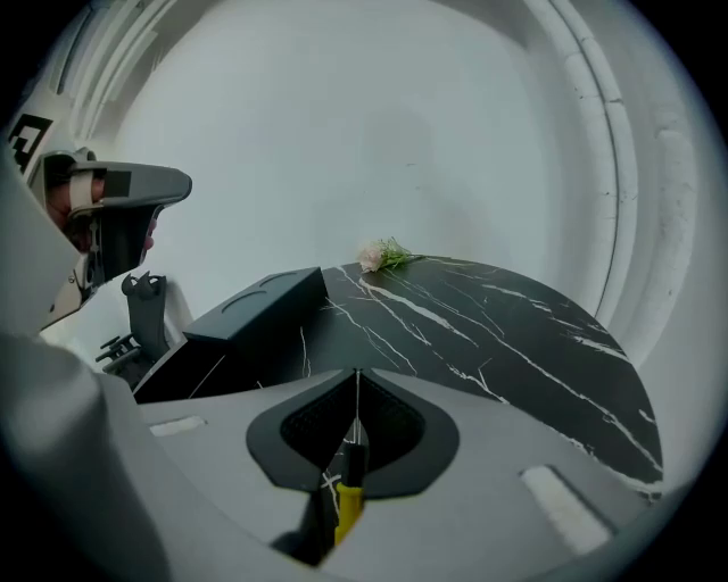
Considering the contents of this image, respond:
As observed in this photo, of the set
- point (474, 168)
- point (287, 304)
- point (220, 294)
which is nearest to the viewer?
point (287, 304)

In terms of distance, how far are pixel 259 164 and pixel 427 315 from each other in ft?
2.290

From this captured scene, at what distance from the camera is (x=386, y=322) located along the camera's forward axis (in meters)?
0.238

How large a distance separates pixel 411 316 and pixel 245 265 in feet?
2.355

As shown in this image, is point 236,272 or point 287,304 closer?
point 287,304

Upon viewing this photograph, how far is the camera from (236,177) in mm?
499

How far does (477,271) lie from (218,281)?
1.032 metres

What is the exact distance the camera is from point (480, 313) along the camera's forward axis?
20.7cm

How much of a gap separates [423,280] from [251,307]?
0.313 meters

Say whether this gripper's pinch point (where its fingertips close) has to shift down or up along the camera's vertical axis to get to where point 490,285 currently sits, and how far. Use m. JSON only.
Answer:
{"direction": "up", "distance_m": 0.056}

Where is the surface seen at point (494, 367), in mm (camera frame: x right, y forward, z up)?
(124, 130, -76)

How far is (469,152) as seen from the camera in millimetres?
393

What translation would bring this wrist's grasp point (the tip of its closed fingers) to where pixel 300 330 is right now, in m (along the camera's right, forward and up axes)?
(-0.090, 0.152, -0.014)

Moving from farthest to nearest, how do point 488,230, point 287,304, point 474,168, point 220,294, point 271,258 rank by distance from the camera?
1. point 220,294
2. point 271,258
3. point 488,230
4. point 474,168
5. point 287,304

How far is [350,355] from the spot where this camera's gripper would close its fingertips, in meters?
0.089

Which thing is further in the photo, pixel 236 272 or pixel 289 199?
pixel 236 272

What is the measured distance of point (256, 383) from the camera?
0.173m

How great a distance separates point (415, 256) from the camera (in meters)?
0.516

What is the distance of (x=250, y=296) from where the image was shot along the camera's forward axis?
26.6 centimetres

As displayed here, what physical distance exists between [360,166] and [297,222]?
0.903 feet

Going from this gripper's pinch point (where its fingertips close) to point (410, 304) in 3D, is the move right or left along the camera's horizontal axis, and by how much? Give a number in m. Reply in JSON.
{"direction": "right", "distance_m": 0.084}

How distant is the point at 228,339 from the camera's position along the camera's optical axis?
15.0cm

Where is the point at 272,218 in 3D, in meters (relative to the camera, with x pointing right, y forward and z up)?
(-0.324, 0.556, 0.248)

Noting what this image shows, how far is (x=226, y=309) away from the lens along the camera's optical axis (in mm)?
227

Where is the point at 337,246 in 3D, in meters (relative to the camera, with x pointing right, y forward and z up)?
(-0.085, 0.573, 0.142)

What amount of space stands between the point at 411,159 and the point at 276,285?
0.501 m

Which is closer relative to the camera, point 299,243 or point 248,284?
point 299,243
